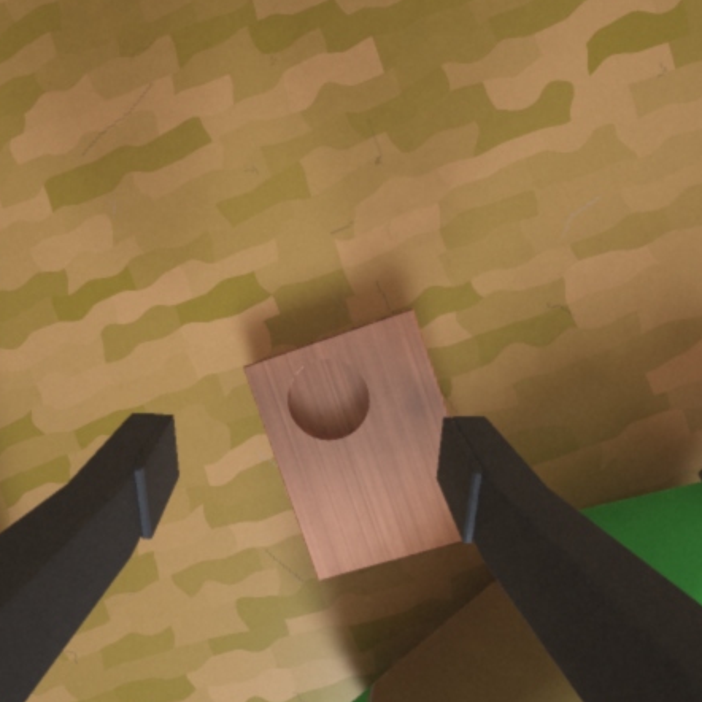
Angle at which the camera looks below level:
86°
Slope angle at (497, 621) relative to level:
76°
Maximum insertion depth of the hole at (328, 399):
0.6 cm
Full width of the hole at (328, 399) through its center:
2.5 cm
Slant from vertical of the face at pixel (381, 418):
90°
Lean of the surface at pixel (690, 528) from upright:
29°
